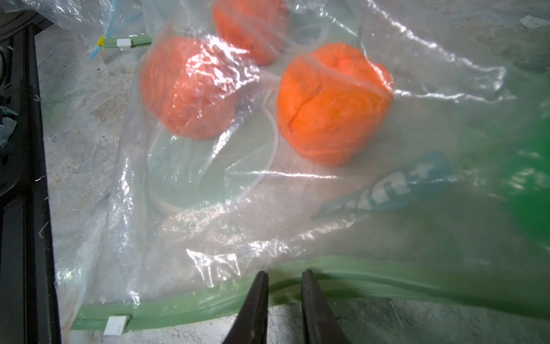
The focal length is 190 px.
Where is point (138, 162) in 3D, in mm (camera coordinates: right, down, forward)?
(-121, -6, 164)

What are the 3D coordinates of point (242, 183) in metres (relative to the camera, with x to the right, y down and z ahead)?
(-0.025, 0.008, 0.128)

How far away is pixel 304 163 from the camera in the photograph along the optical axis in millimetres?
126

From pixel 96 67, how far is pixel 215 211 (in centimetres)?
27.2

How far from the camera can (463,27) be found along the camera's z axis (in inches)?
6.34

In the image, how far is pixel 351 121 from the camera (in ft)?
0.316

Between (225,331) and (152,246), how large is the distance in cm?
7.1

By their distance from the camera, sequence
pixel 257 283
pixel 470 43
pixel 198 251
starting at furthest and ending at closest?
pixel 470 43 → pixel 198 251 → pixel 257 283

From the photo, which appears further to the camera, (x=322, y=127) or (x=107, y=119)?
(x=107, y=119)

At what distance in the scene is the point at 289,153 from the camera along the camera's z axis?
12.8cm

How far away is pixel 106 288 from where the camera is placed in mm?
130

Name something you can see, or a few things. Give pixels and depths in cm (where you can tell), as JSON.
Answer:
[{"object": "green zip strip", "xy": [356, 277]}, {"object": "white slider", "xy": [116, 324], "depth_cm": 11.5}]

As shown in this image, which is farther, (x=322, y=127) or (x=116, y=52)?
(x=116, y=52)

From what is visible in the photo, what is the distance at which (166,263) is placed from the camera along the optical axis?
125 millimetres

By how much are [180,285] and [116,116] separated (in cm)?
18.2

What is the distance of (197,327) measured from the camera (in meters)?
0.111

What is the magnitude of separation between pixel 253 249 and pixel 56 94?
319 millimetres

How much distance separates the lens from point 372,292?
98mm
